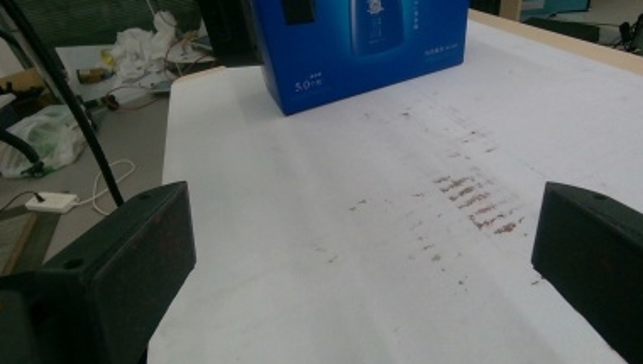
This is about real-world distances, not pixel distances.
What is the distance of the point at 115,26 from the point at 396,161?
339.0 centimetres

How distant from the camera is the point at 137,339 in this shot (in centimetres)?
7.1

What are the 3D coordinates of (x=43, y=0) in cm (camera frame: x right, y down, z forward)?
(-205.8, -134.1, 270.7)

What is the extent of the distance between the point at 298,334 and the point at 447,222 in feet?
0.420

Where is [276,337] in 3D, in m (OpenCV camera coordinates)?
(-0.026, 0.089, 0.213)

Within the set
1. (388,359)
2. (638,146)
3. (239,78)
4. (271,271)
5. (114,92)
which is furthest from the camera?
(114,92)

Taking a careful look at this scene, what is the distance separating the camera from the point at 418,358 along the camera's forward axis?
7.51 inches

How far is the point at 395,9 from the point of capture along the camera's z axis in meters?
0.401

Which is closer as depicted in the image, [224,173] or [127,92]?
[224,173]

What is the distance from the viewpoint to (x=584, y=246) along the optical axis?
0.243ft

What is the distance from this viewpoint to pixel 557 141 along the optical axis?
1.029 feet

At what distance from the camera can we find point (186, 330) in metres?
0.227

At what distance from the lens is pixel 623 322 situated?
0.068 m

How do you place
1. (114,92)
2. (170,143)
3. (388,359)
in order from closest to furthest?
(388,359) → (170,143) → (114,92)

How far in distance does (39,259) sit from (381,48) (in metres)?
1.548

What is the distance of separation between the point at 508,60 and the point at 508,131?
0.582 feet

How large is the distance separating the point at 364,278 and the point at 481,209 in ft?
0.337

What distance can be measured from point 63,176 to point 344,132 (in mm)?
2023

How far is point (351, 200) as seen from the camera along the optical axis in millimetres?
297

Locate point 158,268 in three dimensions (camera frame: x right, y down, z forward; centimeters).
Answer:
(-3.4, 1.8, 7.8)

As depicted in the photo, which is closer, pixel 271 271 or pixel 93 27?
pixel 271 271

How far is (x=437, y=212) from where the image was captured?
0.885 ft
